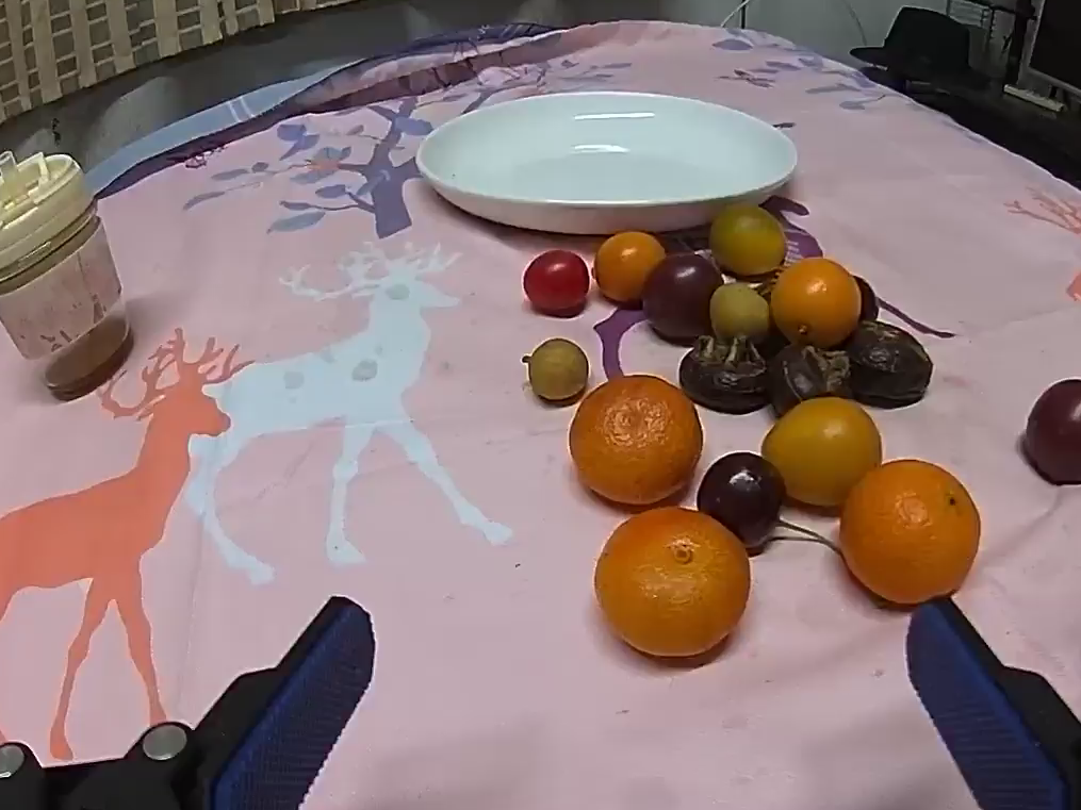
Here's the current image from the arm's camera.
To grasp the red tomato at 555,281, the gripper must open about 0.031 meters.
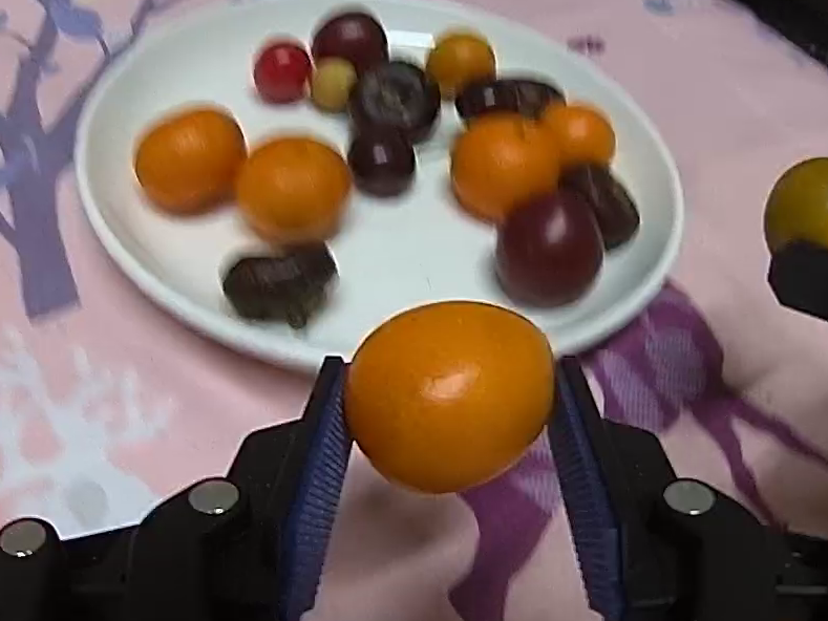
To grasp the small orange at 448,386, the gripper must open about 0.035 meters.
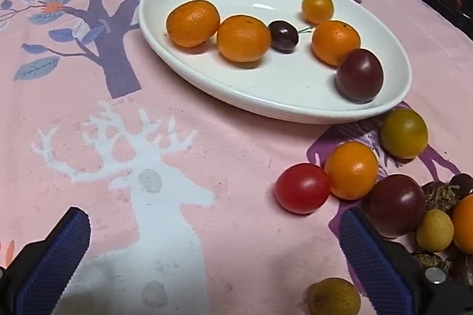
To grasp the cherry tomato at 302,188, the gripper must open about 0.031 meters.
